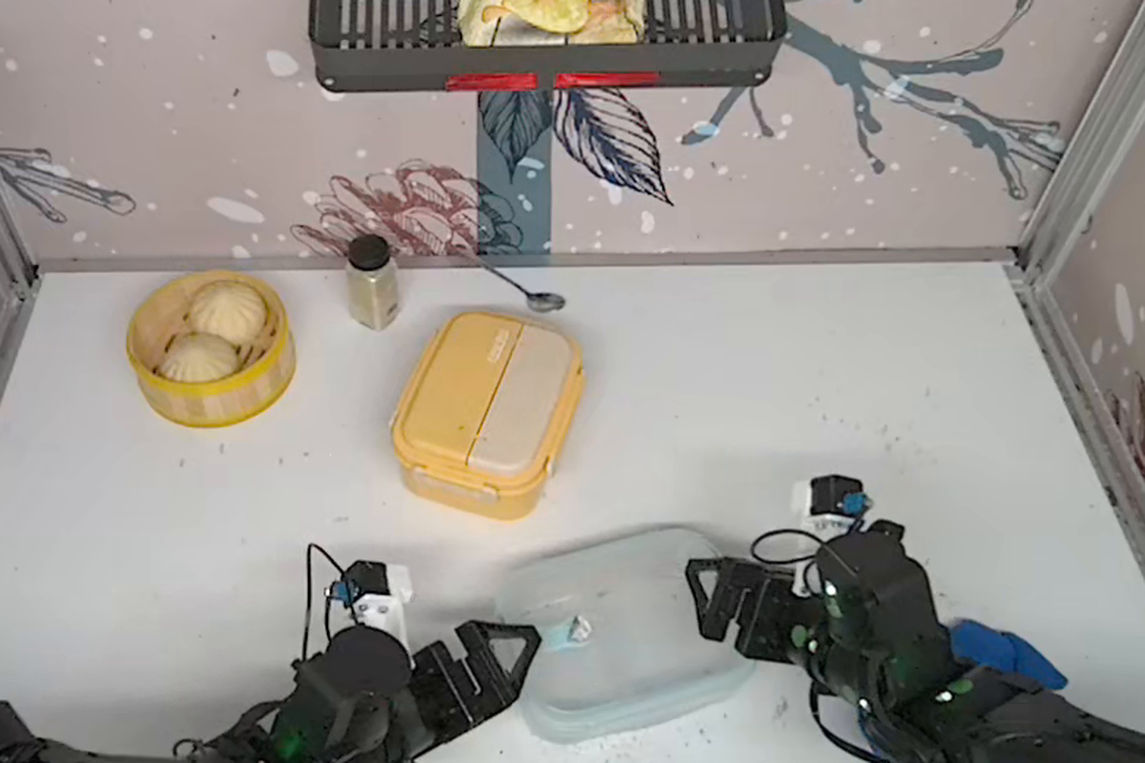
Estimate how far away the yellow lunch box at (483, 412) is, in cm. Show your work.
Real size: about 16.4 cm
Edges: (401, 384), (565, 439)
Apparent size = sqrt((565 - 401)^2 + (439 - 384)^2) = 173 px
Focal length: about 1070 px
Depth = focal length * real size / apparent size = 1070 * 16.4 / 173 = 101.4 cm
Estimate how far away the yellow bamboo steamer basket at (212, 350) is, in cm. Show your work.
Real size: about 17.2 cm
Edges: (212, 270), (212, 429)
Apparent size = 429 - 270 = 159 px
Depth = focal length * real size / apparent size = 1070 * 17.2 / 159 = 115.7 cm
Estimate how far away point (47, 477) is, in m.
1.056
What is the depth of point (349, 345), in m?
1.166
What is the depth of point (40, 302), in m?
1.217
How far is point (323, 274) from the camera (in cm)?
123.0
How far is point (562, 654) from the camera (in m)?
0.859
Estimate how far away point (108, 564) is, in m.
1.003
